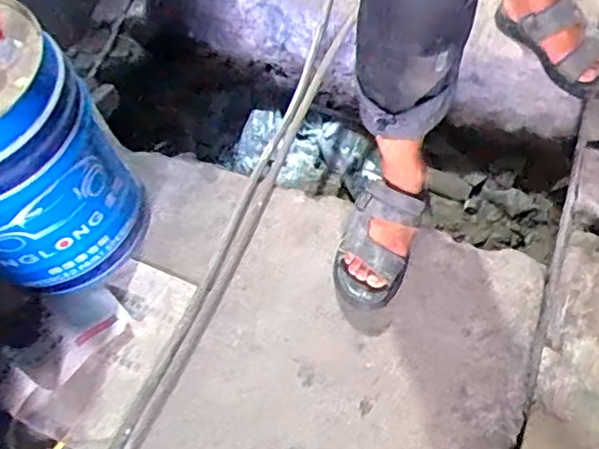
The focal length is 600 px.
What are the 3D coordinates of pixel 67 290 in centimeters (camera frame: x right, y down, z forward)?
(-34.6, 10.0, 95.1)

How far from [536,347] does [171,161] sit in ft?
2.15

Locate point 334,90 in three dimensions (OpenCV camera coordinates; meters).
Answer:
(0.078, -0.290, 1.310)

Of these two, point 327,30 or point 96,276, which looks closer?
point 96,276

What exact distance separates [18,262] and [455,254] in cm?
61.1

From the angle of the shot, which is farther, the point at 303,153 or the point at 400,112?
the point at 303,153

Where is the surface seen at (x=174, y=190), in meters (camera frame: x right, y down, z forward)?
(-0.203, -0.056, 1.030)

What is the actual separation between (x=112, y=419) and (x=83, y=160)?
1.153ft

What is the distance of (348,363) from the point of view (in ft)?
2.77

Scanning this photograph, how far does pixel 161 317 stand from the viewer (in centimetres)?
91.2

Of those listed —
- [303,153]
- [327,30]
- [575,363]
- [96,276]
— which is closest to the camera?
[575,363]

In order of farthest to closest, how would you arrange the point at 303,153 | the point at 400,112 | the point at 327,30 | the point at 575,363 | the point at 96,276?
the point at 303,153, the point at 327,30, the point at 96,276, the point at 575,363, the point at 400,112

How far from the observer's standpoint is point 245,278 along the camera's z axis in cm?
93.4

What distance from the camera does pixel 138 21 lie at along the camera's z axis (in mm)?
1271

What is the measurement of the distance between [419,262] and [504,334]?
0.535 feet

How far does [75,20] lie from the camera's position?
1080 millimetres

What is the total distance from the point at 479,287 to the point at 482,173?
1.380ft

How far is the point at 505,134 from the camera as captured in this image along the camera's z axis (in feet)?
3.98

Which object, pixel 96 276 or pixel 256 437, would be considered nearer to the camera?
pixel 256 437

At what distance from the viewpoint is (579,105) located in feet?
3.46

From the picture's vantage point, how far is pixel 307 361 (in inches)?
33.75

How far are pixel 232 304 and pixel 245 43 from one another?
2.043 ft

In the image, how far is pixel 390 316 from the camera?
859mm
